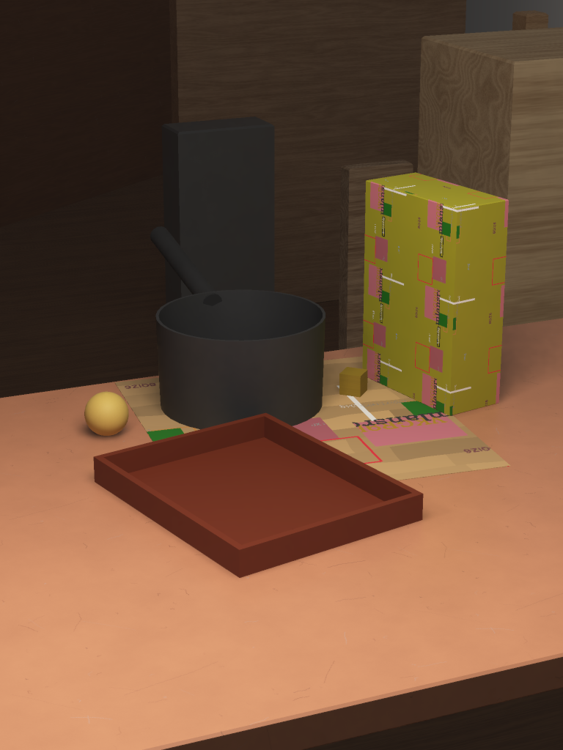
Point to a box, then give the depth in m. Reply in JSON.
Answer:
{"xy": [434, 291], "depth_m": 1.625}

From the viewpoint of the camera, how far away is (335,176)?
14.920 feet

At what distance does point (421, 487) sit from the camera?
4.854 feet

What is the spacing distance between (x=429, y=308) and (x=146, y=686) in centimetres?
61.1

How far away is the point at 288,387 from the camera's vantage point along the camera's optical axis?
5.248 ft

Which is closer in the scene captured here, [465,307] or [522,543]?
[522,543]

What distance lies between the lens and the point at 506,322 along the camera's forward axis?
9.032ft

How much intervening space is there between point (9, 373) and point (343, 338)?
3.684 feet

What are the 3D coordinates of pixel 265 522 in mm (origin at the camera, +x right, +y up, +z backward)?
(-13, -126, -1400)

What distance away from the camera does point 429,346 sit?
1.648 m

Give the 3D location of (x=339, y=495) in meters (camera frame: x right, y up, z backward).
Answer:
(0.051, -0.107, -1.454)

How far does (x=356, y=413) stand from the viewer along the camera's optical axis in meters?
1.651

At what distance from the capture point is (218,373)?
1581 millimetres

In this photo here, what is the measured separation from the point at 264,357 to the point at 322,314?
100 mm

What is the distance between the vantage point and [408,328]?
1672 millimetres

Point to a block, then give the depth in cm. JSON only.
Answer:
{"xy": [353, 381], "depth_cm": 169.2}

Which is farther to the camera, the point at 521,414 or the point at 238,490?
the point at 521,414

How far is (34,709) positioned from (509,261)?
1.733 m

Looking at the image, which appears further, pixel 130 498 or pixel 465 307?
pixel 465 307
